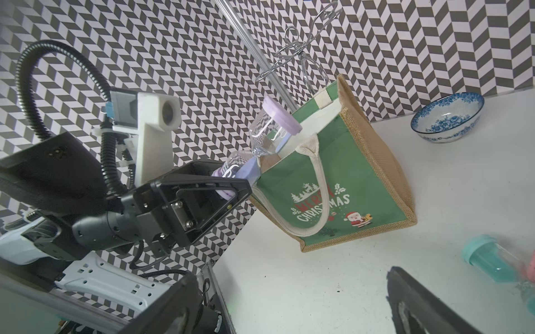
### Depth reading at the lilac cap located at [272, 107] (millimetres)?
169mm

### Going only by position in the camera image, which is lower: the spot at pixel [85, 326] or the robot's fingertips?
the spot at pixel [85, 326]

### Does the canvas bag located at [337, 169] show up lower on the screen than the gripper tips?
no

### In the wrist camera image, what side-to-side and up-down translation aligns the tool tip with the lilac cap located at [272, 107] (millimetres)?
left: 10mm / up: 64mm

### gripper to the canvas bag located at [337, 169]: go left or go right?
right

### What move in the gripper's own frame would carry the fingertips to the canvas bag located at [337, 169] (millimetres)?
right: 87mm / down: 38mm / forward: 206mm

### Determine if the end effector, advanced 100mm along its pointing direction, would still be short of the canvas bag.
yes

